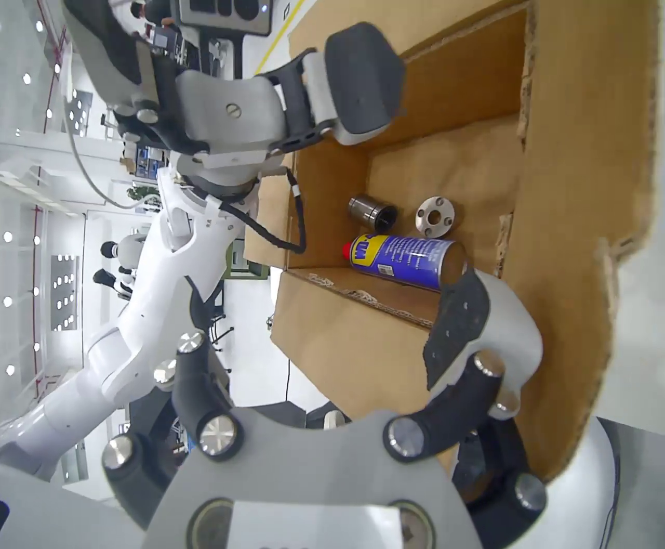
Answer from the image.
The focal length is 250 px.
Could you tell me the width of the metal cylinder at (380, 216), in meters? About 0.047 m.
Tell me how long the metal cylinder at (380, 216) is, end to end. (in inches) About 3.4 in.
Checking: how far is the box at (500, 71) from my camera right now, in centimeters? About 20.6 cm.
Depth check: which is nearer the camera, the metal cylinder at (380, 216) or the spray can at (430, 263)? The spray can.
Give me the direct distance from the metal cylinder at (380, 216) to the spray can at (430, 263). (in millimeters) About 142 mm.
